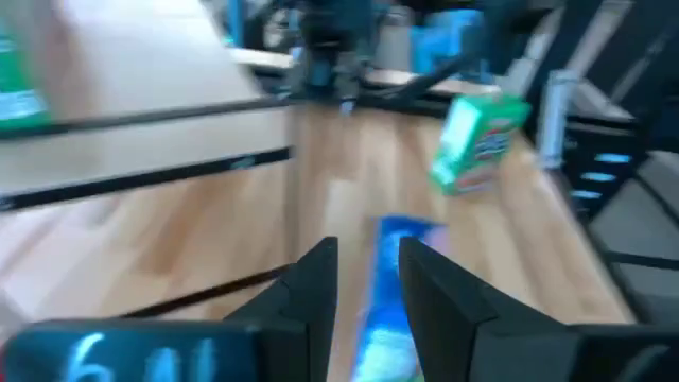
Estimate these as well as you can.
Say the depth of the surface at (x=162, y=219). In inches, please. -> 14.4 in.
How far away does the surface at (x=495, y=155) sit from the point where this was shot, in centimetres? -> 42.8 cm.
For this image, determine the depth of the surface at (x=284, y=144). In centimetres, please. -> 23.8 cm.
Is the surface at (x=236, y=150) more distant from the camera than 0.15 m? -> Yes.
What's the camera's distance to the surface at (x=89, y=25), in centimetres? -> 35.2 cm.
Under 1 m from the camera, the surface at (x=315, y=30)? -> Yes.
